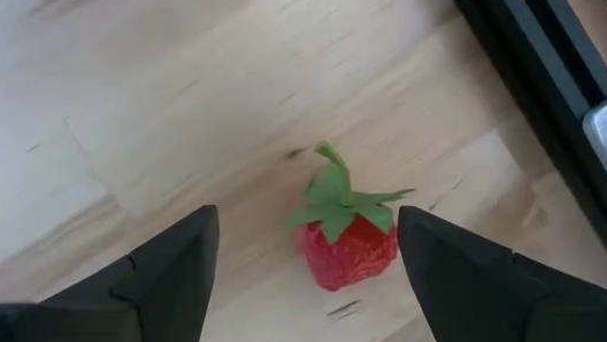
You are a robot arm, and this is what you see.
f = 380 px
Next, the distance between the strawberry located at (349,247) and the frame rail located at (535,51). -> roughly 90mm
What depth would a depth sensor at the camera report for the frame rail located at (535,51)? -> Looks like 129mm.
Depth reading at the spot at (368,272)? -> It's 131mm away.
